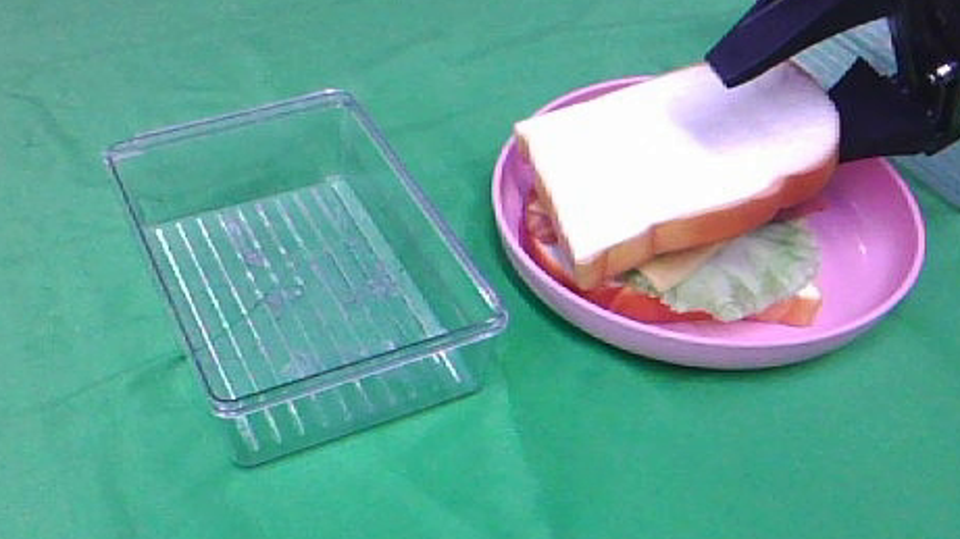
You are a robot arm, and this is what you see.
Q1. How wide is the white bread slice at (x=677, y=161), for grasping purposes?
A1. Probably around 8.9 cm.

